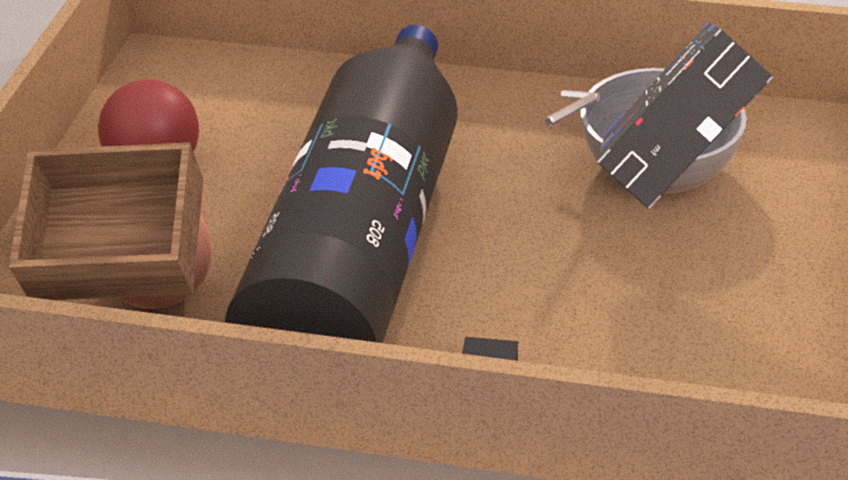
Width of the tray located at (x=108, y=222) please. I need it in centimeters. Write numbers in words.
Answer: Ten centimetres.
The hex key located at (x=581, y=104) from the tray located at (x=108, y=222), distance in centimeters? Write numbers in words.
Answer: Thirty-one centimetres.
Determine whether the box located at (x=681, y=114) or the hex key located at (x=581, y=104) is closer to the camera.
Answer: The box.
